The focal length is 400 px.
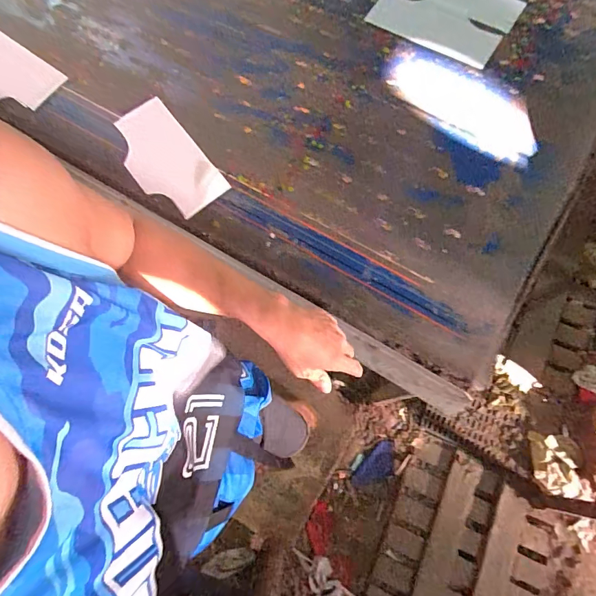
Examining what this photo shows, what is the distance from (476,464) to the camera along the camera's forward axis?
54.76 inches

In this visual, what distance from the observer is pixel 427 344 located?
680 mm

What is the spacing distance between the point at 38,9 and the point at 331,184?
2.552ft

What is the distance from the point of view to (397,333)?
68.8cm

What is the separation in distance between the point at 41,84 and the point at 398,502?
1.55 m

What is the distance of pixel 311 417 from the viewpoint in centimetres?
143.6

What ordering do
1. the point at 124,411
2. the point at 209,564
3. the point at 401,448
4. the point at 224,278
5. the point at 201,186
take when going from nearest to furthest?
the point at 124,411 → the point at 224,278 → the point at 201,186 → the point at 209,564 → the point at 401,448

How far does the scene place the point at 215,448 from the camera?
546 millimetres

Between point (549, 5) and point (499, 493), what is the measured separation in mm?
1393

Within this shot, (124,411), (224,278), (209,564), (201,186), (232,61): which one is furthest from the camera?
(209,564)

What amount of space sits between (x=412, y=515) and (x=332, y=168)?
118.5 centimetres

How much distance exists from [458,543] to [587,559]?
428mm

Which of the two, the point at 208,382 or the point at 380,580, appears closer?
the point at 208,382

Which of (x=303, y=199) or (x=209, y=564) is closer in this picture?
(x=303, y=199)

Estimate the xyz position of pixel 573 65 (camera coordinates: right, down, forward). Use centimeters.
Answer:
(58.5, -49.5, 85.1)

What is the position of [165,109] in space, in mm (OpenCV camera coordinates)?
(-273, -390, 827)

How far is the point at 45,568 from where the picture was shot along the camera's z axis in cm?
24.7

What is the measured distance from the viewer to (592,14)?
892 mm

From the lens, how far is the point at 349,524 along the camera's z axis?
1354 mm

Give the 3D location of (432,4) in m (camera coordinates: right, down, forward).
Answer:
(0.305, -0.665, 0.909)

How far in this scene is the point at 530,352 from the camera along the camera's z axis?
1.50 m

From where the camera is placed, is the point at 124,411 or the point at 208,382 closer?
the point at 124,411

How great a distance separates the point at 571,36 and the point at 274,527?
1.55m
